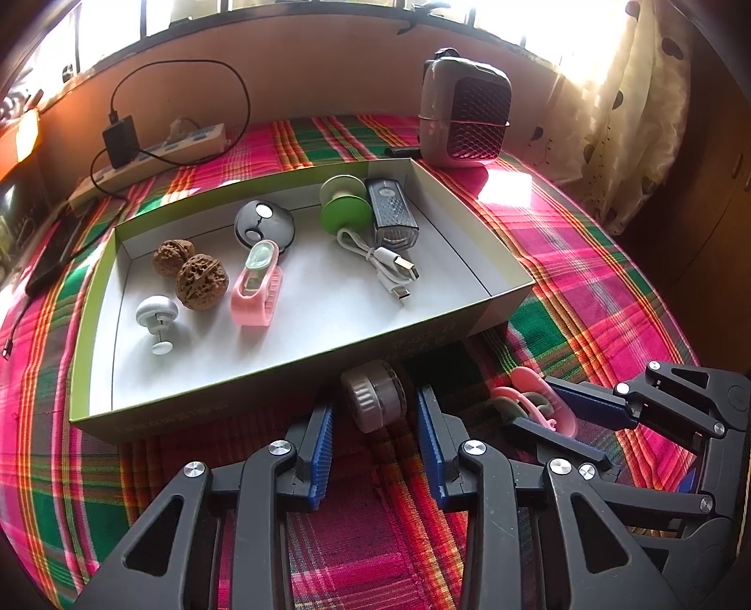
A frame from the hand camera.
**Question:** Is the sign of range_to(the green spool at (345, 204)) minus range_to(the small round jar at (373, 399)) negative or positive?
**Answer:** Positive

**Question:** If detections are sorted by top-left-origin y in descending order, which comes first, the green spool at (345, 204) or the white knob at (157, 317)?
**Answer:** The white knob

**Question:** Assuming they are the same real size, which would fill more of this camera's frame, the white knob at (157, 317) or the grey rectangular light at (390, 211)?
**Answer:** The white knob

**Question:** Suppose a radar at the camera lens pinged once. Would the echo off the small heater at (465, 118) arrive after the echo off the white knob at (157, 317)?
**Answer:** Yes

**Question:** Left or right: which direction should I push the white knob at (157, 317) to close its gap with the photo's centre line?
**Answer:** Right

